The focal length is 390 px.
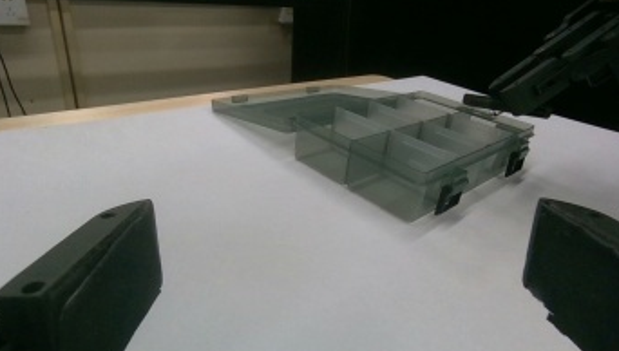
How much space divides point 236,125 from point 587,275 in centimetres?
36.0

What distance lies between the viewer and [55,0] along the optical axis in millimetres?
1213

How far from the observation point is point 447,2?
114.0 cm

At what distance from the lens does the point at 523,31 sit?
38.94 inches

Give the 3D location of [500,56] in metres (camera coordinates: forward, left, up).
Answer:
(1.045, -0.499, 0.309)

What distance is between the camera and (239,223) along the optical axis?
10.03 inches

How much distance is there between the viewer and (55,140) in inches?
12.92

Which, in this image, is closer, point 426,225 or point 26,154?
point 426,225

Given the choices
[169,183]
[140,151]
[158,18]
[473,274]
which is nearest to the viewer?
[473,274]

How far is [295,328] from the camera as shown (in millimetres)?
184

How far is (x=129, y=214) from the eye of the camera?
0.079 meters

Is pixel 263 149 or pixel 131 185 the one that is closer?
pixel 131 185

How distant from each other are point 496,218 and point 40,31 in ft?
4.704

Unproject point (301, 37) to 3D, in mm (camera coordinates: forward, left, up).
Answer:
(1522, 32, 529)

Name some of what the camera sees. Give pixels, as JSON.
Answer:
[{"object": "box", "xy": [406, 151]}]

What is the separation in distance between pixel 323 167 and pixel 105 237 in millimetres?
260

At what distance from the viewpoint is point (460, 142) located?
33.4 cm

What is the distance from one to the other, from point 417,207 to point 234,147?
0.569 ft
